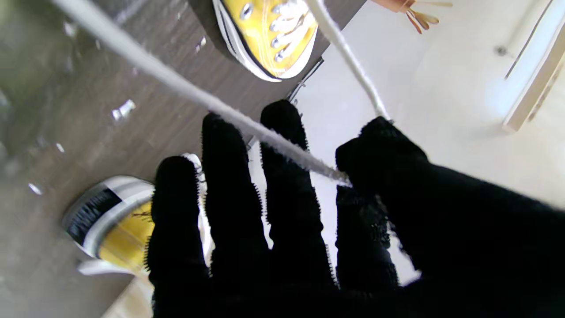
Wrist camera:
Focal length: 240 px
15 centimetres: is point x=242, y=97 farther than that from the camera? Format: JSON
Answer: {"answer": true}
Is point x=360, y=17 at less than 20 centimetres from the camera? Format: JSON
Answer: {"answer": false}
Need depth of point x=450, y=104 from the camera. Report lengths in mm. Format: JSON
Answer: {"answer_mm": 416}
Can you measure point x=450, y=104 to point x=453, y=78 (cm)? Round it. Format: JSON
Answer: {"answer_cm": 5}
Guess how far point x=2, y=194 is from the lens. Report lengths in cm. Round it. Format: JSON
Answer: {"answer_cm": 12}
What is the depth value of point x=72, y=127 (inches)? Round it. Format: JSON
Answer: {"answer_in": 5}
